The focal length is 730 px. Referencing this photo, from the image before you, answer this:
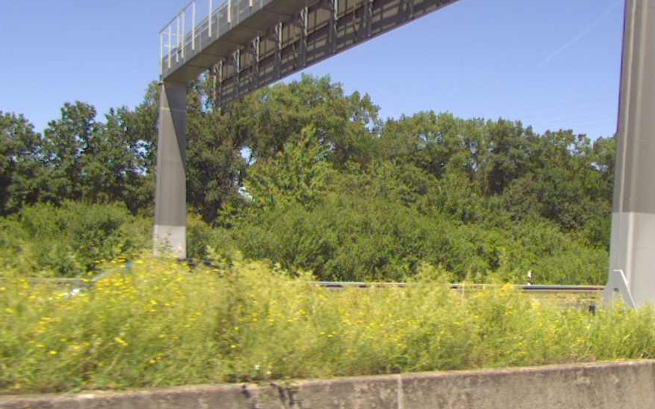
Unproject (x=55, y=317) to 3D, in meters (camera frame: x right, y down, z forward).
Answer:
(-1.50, 0.60, 3.97)

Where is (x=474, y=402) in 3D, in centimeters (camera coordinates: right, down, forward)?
(98, 128, 481)

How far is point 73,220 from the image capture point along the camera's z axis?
1029 inches

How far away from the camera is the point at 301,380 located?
422 centimetres

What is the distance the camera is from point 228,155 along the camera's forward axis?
208 feet

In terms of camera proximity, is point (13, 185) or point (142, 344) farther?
point (13, 185)

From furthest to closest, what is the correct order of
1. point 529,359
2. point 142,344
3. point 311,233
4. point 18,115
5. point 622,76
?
point 18,115 > point 311,233 > point 622,76 > point 529,359 > point 142,344

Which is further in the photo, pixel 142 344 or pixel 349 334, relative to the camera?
pixel 349 334

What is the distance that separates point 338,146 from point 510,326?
239 ft

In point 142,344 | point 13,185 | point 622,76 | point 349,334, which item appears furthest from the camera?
point 13,185

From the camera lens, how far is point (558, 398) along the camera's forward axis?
204 inches

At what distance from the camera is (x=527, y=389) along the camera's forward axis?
5.06m

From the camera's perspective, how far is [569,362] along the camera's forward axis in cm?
529

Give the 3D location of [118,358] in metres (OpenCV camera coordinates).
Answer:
(-1.21, 0.86, 4.17)

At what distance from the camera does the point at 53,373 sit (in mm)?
3771

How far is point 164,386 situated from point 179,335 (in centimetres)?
58

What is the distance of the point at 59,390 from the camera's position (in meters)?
3.60

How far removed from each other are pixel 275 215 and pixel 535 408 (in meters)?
25.5

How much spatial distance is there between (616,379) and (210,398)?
10.8 ft

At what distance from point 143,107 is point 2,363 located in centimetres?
6131

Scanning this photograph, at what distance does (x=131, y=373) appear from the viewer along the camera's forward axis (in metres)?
3.99

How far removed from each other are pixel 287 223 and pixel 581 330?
78.7ft

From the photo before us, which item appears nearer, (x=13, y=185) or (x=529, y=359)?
(x=529, y=359)
